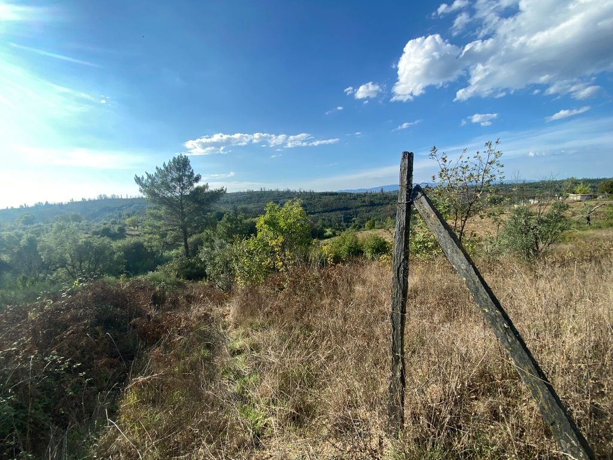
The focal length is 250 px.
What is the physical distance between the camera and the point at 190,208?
96.3 ft

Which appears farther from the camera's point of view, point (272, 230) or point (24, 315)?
point (272, 230)

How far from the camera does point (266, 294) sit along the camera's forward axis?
5.97 metres

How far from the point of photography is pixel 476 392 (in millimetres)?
2209

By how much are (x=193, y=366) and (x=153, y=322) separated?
5.94ft

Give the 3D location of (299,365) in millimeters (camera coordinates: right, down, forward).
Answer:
(-92, 1654, 3080)

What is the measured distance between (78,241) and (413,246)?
27581 mm

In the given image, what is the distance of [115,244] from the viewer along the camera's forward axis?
3114 centimetres

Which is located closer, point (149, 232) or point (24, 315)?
point (24, 315)

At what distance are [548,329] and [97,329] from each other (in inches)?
246

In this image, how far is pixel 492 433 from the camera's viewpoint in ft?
6.05

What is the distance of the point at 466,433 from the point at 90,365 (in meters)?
4.67

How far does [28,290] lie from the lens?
8898 millimetres

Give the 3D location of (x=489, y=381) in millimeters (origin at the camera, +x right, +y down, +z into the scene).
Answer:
(1654, 1368, 2266)

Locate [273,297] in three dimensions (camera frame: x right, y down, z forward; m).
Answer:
(-0.74, 1.54, 5.73)

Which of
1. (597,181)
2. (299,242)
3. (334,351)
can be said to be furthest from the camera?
(597,181)

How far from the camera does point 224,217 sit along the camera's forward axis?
3662cm

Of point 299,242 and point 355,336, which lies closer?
point 355,336

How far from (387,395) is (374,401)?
0.43ft

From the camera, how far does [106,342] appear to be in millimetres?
4016

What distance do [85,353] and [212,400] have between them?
2.41 meters

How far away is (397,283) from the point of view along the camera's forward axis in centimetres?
209

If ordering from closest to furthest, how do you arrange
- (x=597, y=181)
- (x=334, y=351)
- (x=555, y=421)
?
(x=555, y=421), (x=334, y=351), (x=597, y=181)
